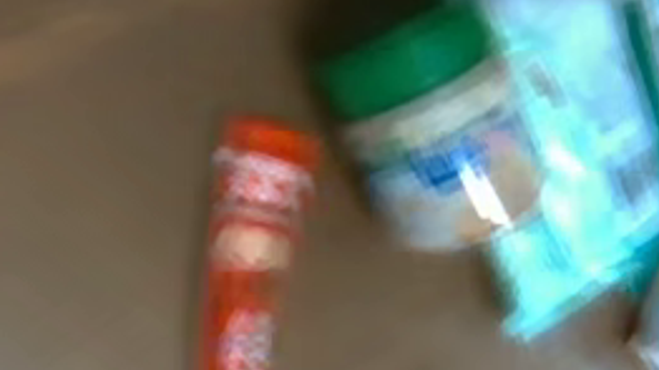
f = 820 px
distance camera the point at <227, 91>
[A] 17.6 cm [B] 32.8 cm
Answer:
B
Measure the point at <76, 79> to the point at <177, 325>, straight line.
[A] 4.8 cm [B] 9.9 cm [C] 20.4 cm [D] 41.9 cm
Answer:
B
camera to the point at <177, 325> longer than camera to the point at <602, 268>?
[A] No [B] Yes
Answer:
A
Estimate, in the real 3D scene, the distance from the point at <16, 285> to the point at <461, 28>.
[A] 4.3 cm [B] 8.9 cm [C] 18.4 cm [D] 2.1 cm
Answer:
C
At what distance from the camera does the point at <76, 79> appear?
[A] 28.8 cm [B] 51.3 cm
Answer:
A
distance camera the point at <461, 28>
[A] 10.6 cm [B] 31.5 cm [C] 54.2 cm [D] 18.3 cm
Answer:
B
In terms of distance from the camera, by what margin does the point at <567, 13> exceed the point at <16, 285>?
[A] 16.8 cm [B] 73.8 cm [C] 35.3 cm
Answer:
A
